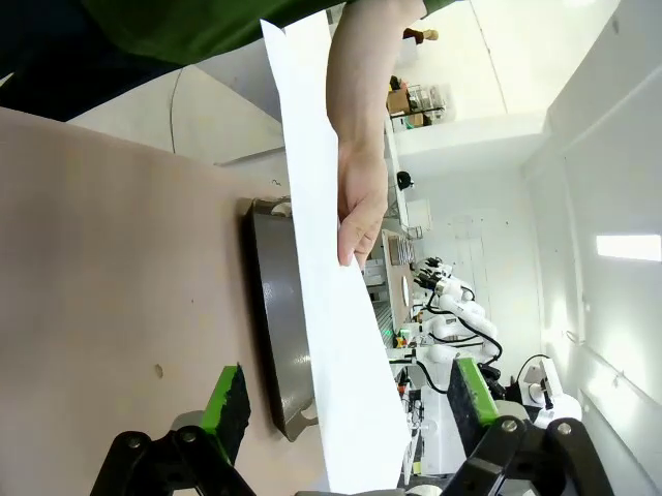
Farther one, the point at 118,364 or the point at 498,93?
the point at 498,93
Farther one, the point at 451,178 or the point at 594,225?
the point at 451,178
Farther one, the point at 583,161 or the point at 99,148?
the point at 583,161
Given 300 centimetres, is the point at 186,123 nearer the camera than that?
yes
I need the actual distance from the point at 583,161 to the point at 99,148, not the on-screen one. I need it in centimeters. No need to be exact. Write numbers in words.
three hundred fifty centimetres
